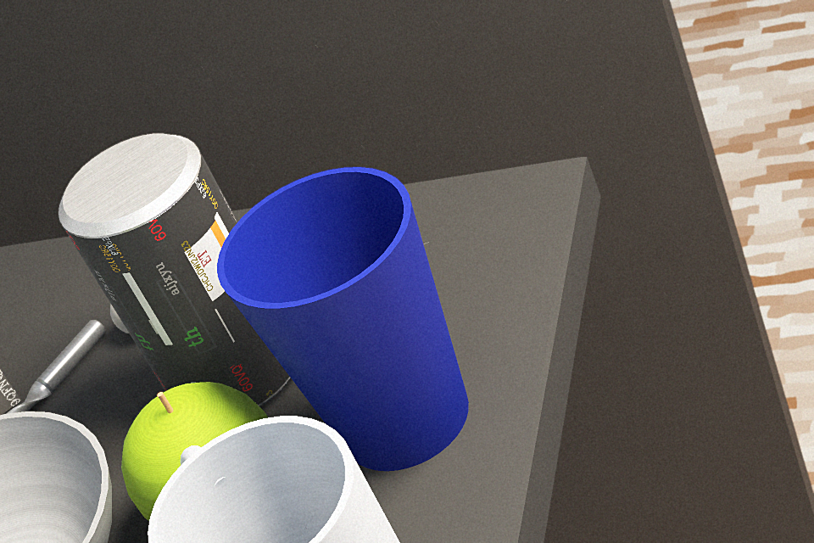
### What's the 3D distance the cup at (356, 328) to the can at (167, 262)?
around 10.5 centimetres

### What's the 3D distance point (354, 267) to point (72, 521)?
around 16.9 centimetres

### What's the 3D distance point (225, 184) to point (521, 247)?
around 41.5 centimetres

